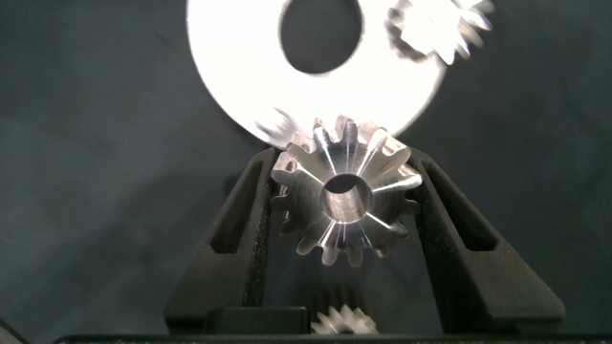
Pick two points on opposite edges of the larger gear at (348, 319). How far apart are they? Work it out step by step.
Actual span ≈ 3.3 cm
Edges: (318, 319), (372, 319)
Span in pixels = 372 - 318 = 54 px
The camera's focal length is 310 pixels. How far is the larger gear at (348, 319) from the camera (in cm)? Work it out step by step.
Distance = focal length * actual span / span in pixels = 310 * 3.3 / 54 = 18.9 cm
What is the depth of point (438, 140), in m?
0.185
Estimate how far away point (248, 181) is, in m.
0.097
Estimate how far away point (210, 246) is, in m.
0.076
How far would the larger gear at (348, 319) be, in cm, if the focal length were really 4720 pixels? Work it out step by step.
Distance = focal length * actual span / span in pixels = 4720 * 3.3 / 54 = 288.4 cm
